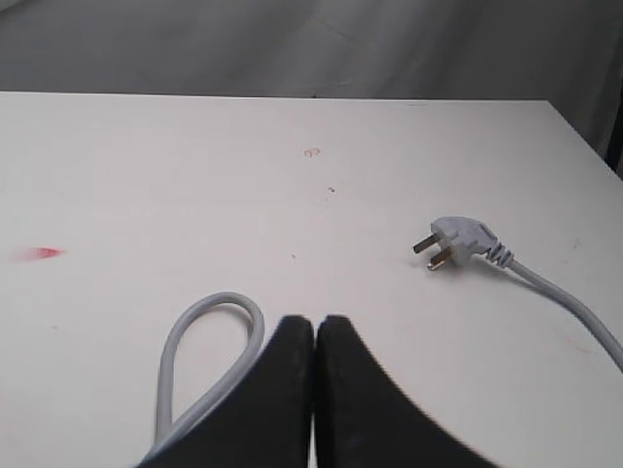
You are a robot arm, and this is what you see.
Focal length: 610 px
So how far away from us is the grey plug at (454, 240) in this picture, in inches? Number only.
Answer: 16.3
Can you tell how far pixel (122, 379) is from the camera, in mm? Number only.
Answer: 340
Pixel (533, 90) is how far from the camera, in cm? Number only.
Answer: 97.8
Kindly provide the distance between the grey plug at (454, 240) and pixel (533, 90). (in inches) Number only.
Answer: 26.2
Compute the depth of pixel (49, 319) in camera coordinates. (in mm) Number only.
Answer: 376
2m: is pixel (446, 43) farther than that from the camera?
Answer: No.
